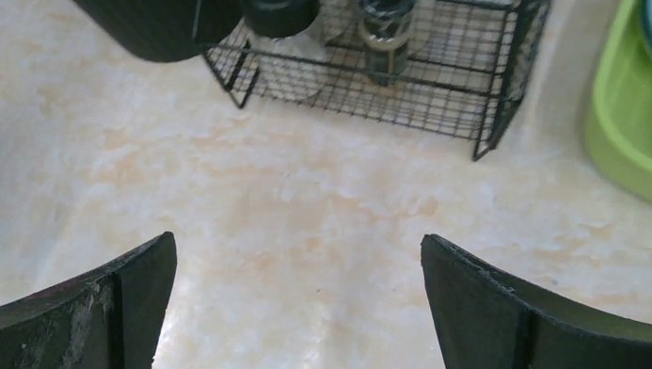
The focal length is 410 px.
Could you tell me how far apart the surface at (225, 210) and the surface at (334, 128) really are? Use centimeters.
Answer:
13.7
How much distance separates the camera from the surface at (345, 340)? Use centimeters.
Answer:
34.7
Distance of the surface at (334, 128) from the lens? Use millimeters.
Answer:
416
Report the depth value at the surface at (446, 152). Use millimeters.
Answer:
392
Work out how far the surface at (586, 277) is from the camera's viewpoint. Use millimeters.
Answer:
340
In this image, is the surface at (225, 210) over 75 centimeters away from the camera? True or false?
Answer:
false
